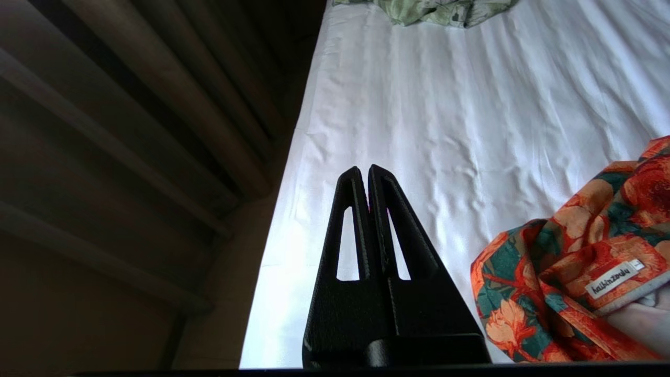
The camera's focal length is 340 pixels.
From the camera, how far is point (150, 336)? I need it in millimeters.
1032 millimeters.
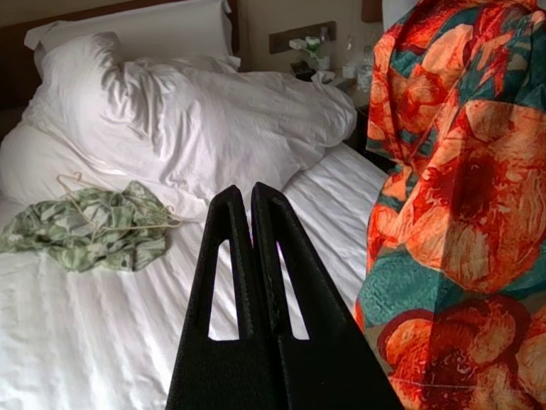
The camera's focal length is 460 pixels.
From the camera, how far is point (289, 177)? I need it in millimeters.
1361 millimeters.
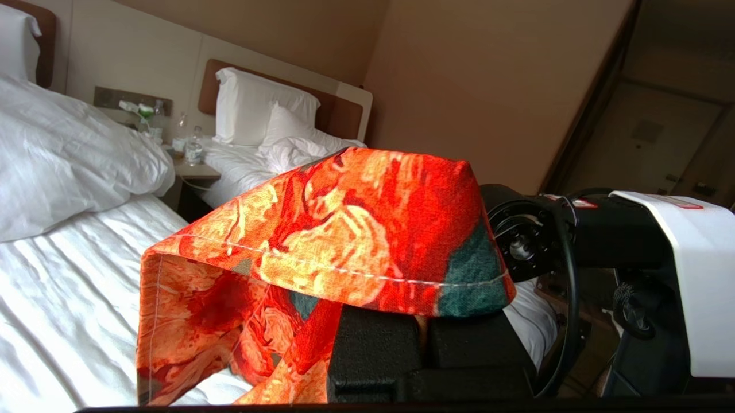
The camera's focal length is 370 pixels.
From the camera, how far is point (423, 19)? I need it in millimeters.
2763 millimeters.
